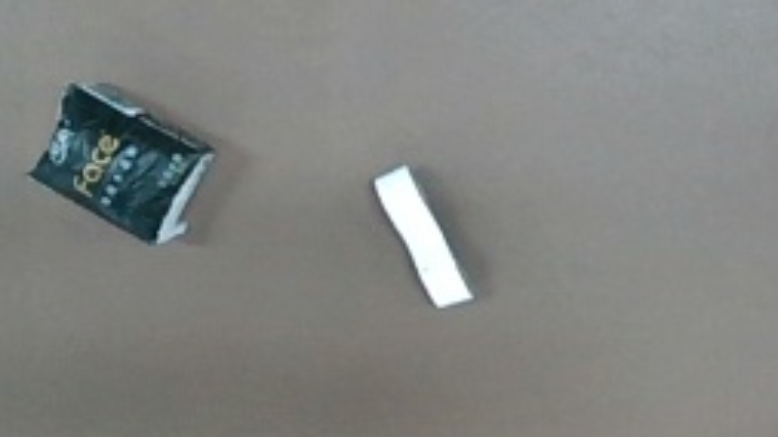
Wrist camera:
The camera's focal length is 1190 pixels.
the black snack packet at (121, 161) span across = 5.6 cm.
